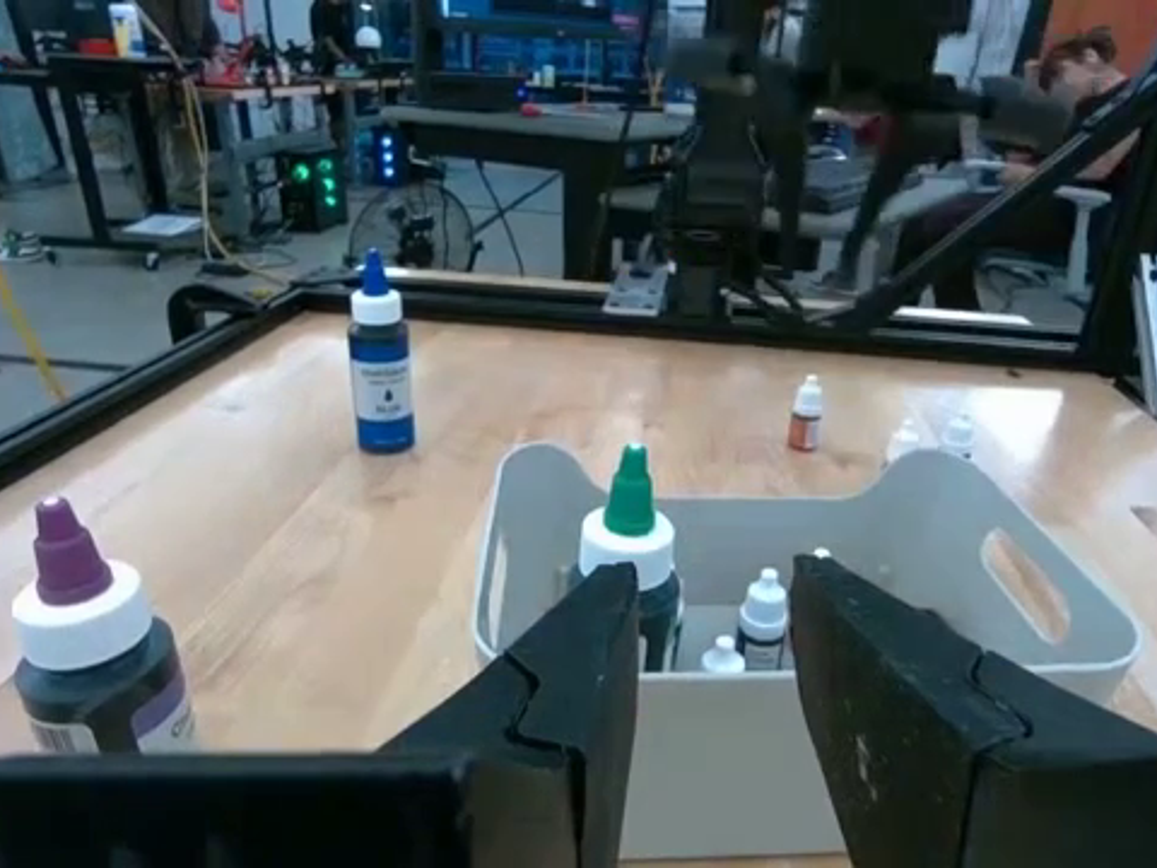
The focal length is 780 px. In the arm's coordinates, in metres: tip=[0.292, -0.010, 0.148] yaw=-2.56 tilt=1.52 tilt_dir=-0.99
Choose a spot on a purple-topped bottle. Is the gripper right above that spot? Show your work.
Purple-topped bottle: pixel (85, 632)
Spot straight below the gripper: below the picture
Offset right in the picture ≈ -0.136 m
Offset up in the picture ≈ 0.055 m
Picture right, in the arm's axes = (cos(yaw), sin(yaw)) = (cos(-2.56), sin(-2.56)) = (-0.836, -0.549)
Picture up, in the arm's axes = (-sin(yaw), cos(yaw)) = (0.549, -0.836)
Move = offset right × picture right + offset up × picture up = -0.136 × (-0.836, -0.549) + 0.055 × (0.549, -0.836) = (0.144, 0.029) m
New position = tip + move = (0.292, -0.010) + (0.144, 0.029) = (0.436, 0.019) m
Length of the move = √(0.144² + 0.029²) = 0.147 m
Lined up (within 0.02 m)? 0.147 ≥ 0.02, so no
